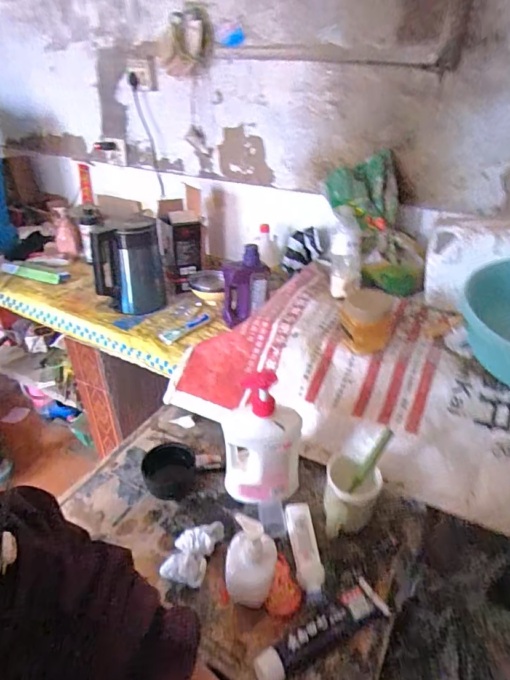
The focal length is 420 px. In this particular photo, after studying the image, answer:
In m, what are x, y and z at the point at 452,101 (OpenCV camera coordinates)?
(0.422, -0.510, 0.896)

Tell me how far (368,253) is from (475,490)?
1.838 feet

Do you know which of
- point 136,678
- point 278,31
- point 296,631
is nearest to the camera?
point 136,678

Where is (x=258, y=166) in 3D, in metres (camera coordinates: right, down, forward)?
(0.010, -0.484, 1.171)

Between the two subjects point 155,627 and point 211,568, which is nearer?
point 155,627

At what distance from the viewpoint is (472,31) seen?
2.644 ft

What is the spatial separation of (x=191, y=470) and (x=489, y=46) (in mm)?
998

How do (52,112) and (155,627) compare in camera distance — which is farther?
(52,112)

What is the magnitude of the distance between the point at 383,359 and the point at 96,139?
1.21 meters

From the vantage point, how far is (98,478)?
30.36 inches

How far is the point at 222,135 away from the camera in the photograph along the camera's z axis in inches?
46.07

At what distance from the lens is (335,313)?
900mm

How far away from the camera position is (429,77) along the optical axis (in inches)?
35.01

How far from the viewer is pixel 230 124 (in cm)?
117.2

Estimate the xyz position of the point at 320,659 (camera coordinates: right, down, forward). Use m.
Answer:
(0.082, 0.399, 0.540)

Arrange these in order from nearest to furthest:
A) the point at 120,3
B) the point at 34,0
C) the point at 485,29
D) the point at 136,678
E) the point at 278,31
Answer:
the point at 136,678, the point at 485,29, the point at 278,31, the point at 120,3, the point at 34,0

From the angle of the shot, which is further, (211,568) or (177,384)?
(177,384)

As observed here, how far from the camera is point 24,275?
4.377ft

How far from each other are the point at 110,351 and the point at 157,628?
2.611ft

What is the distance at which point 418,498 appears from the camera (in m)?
0.69

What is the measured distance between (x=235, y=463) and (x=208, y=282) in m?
0.63

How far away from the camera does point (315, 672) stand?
0.53 metres

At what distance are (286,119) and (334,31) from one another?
222 mm
